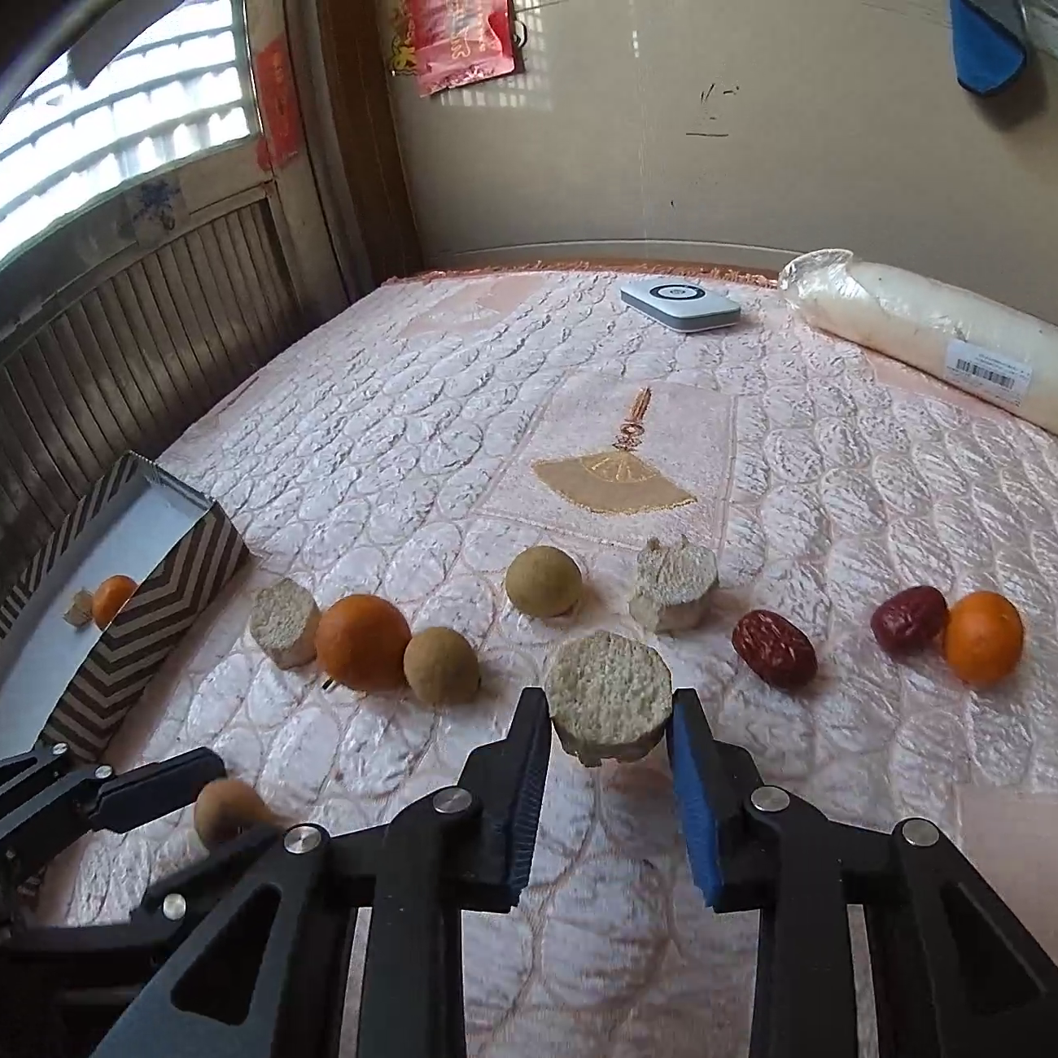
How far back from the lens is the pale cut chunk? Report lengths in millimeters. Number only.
111
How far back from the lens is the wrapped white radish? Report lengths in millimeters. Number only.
222
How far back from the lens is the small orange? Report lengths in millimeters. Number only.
124
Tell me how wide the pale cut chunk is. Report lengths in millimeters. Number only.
29
